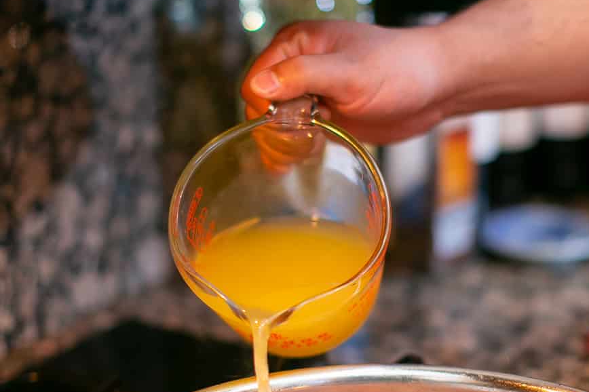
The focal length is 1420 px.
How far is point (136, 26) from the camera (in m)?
0.789
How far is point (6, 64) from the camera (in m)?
0.696
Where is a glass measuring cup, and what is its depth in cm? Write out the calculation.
Pixel: (277, 197)
Edge pixels: (258, 120), (315, 353)
Span in the image = √((315 − 258)² + (353 − 120)²) = 240 px
Physical span ≈ 10.5 cm
Distance = focal length × physical span ÷ span in the image = 1420 × 10.5 ÷ 240 = 62.1 cm
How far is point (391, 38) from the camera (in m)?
0.646
